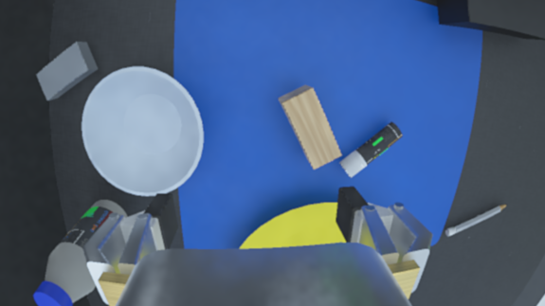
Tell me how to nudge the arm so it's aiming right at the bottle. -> 15 cm left, then 6 cm down.
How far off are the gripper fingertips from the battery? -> 15 cm.
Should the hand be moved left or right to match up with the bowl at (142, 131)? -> Left.
